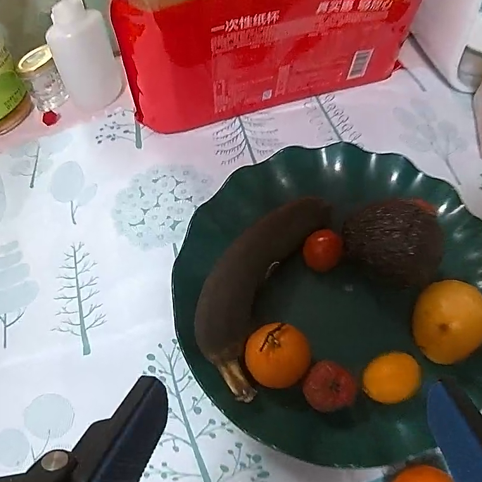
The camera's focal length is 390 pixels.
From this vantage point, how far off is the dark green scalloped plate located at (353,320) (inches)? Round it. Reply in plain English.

The dark green scalloped plate located at (353,320) appears at a camera distance of 10 in.

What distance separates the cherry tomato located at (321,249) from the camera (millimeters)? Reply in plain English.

Seen from the camera, the cherry tomato located at (321,249) lies at a depth of 256 mm.

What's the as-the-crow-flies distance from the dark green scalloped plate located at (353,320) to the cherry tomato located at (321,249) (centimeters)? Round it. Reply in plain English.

Taking depth into account, the dark green scalloped plate located at (353,320) and the cherry tomato located at (321,249) are 5 cm apart.

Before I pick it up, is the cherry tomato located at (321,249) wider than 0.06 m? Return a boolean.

false

